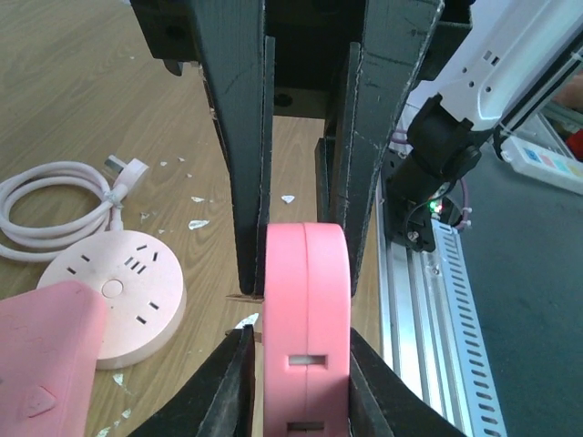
gripper move toward the socket @ (307, 300) - right by 0.3 cm, up by 2.7 cm and back by 1.3 cm
